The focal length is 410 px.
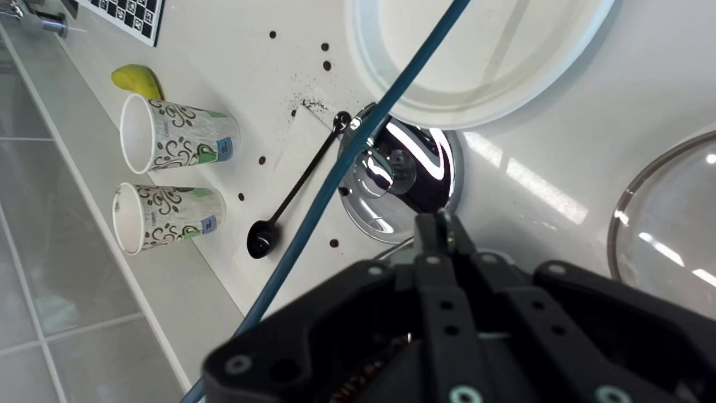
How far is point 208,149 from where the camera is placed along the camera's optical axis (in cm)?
49.1

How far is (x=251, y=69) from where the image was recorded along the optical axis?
1.626 feet

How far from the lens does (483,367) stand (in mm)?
75

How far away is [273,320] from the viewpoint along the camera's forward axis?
100 mm

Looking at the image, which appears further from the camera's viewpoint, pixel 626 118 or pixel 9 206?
pixel 9 206

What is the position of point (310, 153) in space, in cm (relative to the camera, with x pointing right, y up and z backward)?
(-5.4, 5.3, -43.9)

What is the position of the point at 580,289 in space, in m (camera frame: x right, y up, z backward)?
(0.060, -0.024, -0.111)

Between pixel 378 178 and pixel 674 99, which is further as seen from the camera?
pixel 378 178

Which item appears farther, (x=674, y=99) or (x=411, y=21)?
(x=411, y=21)

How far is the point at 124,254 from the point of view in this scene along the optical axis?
0.553 metres

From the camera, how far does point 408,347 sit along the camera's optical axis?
0.094m

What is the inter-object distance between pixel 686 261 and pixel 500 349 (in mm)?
213

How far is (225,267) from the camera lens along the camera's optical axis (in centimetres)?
57.0

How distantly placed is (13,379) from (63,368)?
3.9 centimetres

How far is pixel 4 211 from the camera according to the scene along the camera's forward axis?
21.27 inches

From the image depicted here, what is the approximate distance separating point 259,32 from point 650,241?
437 mm

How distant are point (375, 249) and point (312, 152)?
12.5 cm

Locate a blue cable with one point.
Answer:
(335, 179)
